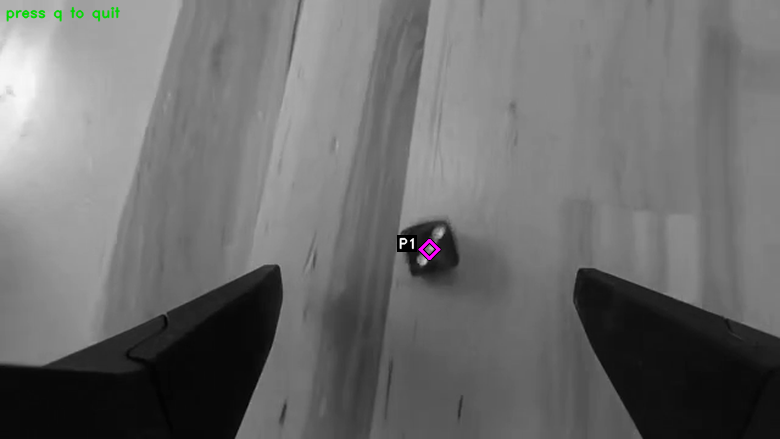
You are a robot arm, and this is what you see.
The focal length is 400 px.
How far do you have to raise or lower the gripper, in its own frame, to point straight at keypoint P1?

Up by 0.4 inches

